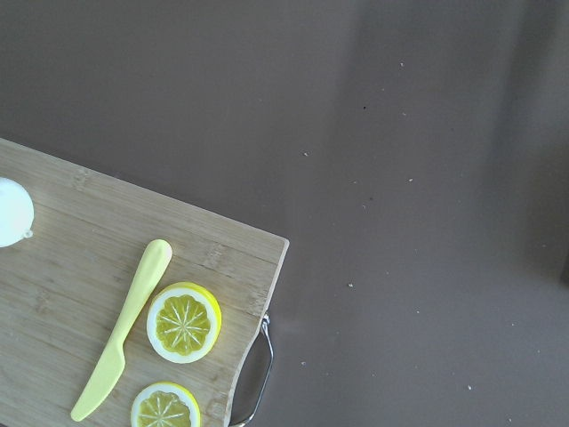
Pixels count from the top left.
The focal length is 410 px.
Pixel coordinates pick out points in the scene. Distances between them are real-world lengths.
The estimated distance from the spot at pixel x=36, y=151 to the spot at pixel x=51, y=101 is 0.050 m.
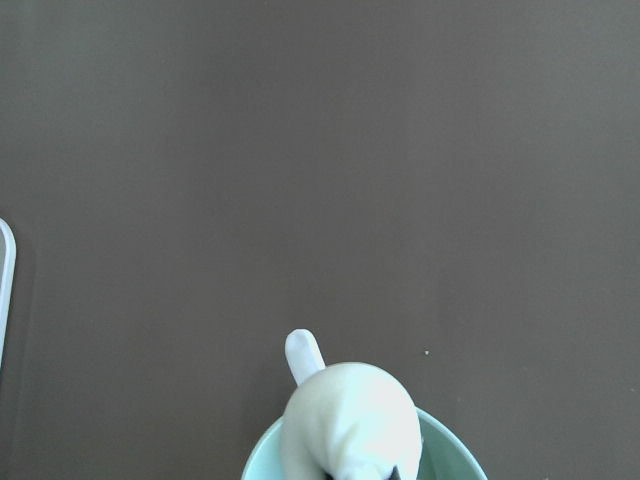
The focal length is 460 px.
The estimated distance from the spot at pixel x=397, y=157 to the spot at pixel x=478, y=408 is 0.161 m.
